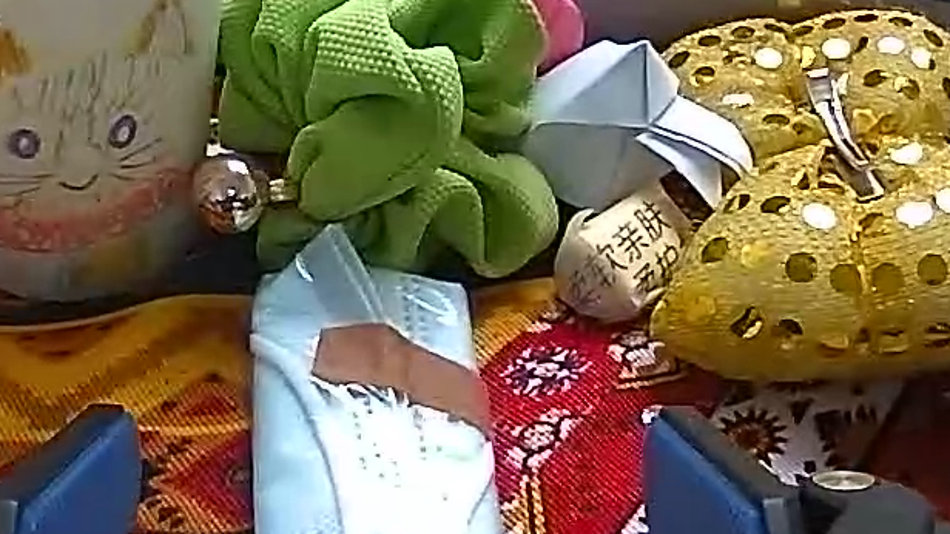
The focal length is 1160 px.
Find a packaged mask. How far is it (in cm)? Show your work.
Pixel: (380, 457)
Endpoints: (253, 483), (493, 473)
Apparent size = sqrt((493 - 253)^2 + (483 - 473)^2) = 240 px
Actual size: about 3.9 cm
Depth = focal length * actual size / apparent size = 1160 * 3.9 / 240 = 18.9 cm
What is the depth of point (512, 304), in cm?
22.6
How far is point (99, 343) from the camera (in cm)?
20.4
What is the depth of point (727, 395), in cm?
20.9
